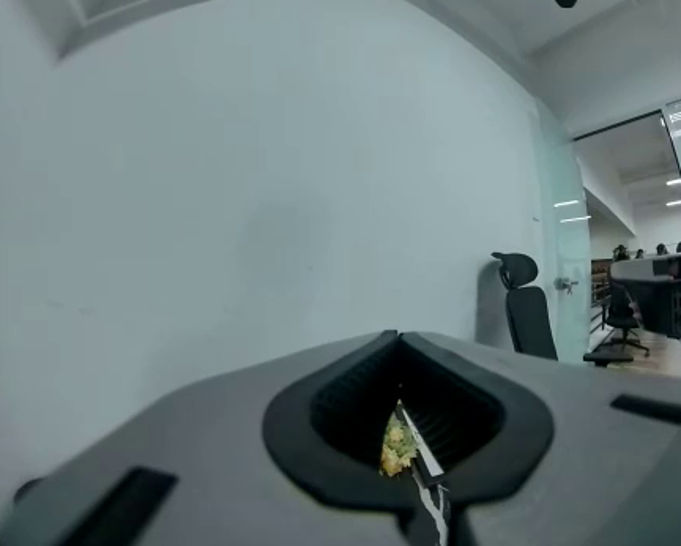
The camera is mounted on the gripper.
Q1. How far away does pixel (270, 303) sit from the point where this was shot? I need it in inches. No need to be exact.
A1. 26 in

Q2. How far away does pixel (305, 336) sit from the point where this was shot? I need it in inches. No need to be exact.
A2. 28 in

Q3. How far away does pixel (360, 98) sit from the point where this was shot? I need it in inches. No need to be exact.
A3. 28 in

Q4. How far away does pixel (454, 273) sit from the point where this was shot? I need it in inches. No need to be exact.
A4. 35 in

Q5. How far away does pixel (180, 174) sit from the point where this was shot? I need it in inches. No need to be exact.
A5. 22 in

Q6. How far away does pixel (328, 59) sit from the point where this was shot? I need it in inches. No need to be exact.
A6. 26 in

